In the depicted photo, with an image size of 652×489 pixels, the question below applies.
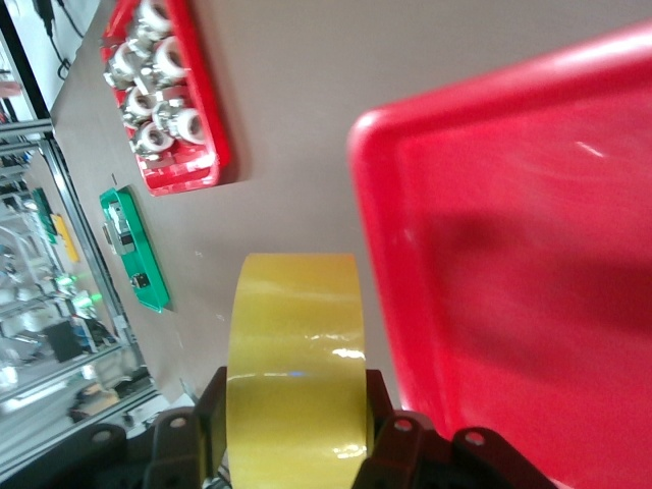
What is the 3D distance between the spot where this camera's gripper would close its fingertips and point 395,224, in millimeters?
172

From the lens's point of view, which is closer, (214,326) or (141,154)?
(141,154)

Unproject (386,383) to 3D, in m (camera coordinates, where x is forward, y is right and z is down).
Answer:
(0.407, 0.060, 0.142)

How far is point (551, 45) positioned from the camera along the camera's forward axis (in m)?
0.199

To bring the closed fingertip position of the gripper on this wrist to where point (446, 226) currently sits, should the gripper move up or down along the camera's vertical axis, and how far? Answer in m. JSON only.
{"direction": "up", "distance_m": 0.074}

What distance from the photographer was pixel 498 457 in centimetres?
9.9

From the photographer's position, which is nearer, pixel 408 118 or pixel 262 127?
pixel 408 118

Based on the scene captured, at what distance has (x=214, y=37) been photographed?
43.6 cm

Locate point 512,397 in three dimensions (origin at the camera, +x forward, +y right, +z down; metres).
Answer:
(0.289, 0.136, 0.112)

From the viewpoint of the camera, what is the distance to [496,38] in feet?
0.714

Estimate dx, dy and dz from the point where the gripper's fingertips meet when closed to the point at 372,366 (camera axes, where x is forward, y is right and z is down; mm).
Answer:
(254, 57, 68)

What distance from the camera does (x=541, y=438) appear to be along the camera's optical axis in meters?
0.281

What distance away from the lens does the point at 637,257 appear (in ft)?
0.655

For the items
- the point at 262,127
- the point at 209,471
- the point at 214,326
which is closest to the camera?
the point at 209,471

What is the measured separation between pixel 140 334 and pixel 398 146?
5.235ft

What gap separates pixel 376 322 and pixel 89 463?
0.308 meters

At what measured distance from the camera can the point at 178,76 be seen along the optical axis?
46.2 centimetres

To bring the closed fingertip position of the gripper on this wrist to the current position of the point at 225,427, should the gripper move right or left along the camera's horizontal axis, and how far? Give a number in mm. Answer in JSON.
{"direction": "left", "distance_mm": 28}

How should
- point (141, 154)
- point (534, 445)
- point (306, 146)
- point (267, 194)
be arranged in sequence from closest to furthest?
1. point (534, 445)
2. point (306, 146)
3. point (267, 194)
4. point (141, 154)

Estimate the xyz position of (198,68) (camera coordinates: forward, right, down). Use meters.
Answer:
(0.454, -0.151, -0.206)

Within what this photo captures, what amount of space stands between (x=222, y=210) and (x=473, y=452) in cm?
51.8

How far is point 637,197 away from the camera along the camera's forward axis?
0.628 ft

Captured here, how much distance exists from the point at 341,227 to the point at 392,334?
11.2 cm

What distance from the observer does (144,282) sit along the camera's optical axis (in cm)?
108.5

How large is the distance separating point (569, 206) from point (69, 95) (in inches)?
50.99

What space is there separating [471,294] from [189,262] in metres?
0.611

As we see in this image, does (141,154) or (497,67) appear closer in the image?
(497,67)
